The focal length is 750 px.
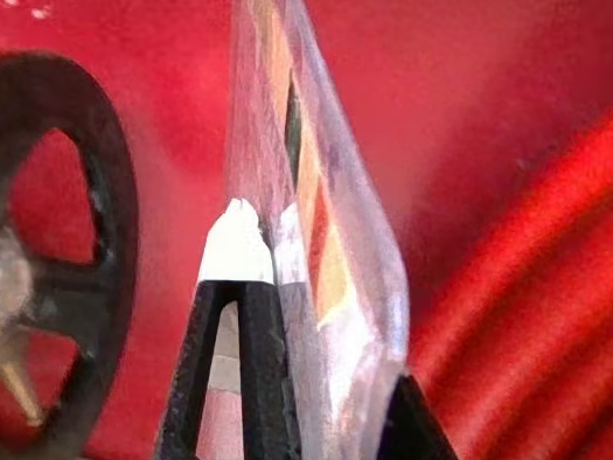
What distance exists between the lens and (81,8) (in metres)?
0.230

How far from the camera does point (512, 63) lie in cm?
20.6

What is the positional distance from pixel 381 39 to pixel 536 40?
0.039 m

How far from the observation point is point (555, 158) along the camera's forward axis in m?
0.219

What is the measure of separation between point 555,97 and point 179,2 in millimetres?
108

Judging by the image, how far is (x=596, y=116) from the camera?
0.208 metres

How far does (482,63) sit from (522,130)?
2.3cm

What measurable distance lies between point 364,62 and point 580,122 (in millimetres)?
59

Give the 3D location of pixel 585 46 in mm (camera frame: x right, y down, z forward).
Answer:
(69, -46, 199)

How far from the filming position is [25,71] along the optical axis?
0.553 feet

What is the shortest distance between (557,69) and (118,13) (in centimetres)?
12.7

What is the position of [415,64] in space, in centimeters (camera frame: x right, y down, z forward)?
(2.9, -4.5, 21.1)

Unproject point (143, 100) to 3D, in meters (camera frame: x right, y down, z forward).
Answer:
(-0.054, -0.042, 0.243)

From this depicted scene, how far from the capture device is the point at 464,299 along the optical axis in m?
0.214

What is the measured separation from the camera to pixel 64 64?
184mm

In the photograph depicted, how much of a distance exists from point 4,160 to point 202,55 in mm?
85

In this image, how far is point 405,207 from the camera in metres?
0.236

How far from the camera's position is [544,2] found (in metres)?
0.195
